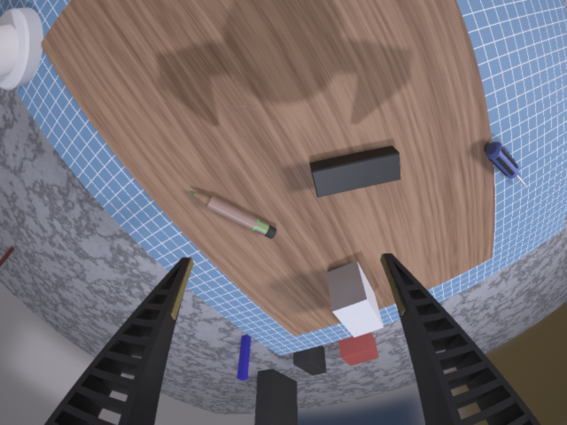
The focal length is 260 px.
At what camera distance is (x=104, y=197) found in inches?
9.56

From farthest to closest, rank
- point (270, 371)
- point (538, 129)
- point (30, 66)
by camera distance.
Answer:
point (270, 371), point (538, 129), point (30, 66)

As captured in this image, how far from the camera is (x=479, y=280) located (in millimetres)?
327

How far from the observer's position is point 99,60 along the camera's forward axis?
15.8cm

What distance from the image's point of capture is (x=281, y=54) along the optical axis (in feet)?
0.550

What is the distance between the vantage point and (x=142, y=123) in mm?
196

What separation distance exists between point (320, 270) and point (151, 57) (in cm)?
27.7

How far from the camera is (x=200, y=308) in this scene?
70.48 inches

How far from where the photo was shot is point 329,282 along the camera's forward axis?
0.938 ft

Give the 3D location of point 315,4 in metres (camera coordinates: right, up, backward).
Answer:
(0.023, 0.149, -0.144)

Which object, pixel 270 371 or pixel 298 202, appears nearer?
pixel 298 202

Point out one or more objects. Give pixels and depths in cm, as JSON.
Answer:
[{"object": "screwdriver", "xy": [503, 160], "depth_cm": 18.7}, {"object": "block", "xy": [355, 171], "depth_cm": 20.3}, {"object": "marker", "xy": [236, 215], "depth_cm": 23.8}]

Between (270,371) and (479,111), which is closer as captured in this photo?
(479,111)

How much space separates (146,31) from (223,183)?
0.152 metres

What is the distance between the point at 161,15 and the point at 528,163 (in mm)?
403

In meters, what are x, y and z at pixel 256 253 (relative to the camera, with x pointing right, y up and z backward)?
(-0.030, -0.045, -0.281)

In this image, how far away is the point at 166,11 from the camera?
0.468 ft

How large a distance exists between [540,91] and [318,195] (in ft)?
0.919
